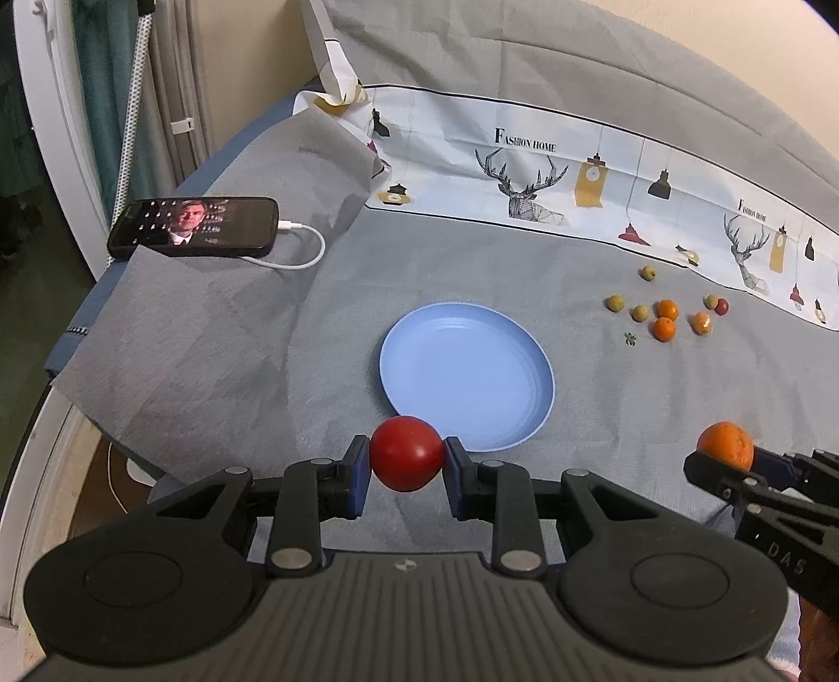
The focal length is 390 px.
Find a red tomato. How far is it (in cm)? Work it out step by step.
Pixel: (406, 448)
Edges: (376, 475), (434, 429)
Span in the image = √((434 − 376)² + (475 − 429)²) = 74 px
True span ≈ 2.7 cm
Depth = focal length × true span / span in the image = 390 × 2.7 / 74 = 14.2 cm
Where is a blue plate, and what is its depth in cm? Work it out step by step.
Pixel: (461, 368)
Edges: (389, 331), (547, 416)
Span in the image = √((547 − 389)² + (416 − 331)²) = 179 px
True span ≈ 20.0 cm
Depth = focal length × true span / span in the image = 390 × 20.0 / 179 = 43.6 cm
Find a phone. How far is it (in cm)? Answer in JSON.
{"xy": [184, 226], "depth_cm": 29.7}
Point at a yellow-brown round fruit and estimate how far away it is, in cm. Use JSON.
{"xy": [616, 301], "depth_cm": 53.8}
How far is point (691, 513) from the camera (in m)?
0.347
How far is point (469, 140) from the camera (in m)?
0.643
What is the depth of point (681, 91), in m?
0.504
